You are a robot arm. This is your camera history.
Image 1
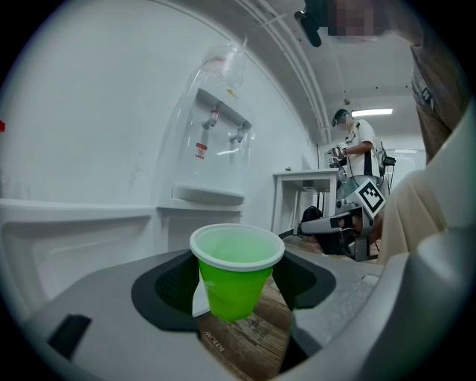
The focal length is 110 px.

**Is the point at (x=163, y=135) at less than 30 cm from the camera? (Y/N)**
N

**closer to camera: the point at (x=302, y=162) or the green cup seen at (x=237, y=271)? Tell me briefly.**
Closer: the green cup seen at (x=237, y=271)

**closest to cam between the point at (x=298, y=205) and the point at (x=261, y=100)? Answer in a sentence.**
The point at (x=261, y=100) is in front.

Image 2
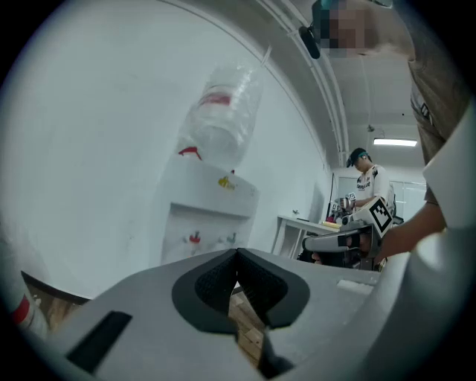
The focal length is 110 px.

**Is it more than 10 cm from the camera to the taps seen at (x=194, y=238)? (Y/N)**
Y

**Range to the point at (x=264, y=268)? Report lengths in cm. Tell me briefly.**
Depth: 6 cm.

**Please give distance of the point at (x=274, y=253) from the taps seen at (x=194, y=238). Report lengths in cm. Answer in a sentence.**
I get 107 cm.

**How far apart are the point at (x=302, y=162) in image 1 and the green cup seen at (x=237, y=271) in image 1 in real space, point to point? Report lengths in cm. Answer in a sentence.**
My estimate is 242 cm.

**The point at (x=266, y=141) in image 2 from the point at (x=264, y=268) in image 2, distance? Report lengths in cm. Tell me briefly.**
Close to 94 cm.

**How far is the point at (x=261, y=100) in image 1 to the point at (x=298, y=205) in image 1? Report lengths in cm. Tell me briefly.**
Around 155 cm, point to point.

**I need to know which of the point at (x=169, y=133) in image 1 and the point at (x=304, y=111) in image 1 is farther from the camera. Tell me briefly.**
Probably the point at (x=304, y=111) in image 1.

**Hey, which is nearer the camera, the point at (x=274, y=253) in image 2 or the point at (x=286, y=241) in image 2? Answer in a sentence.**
That would be the point at (x=274, y=253) in image 2.

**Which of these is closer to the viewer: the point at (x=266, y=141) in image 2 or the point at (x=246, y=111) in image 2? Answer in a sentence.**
The point at (x=246, y=111) in image 2 is the nearer one.

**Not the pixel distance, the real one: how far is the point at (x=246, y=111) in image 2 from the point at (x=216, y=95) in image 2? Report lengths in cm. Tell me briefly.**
~12 cm

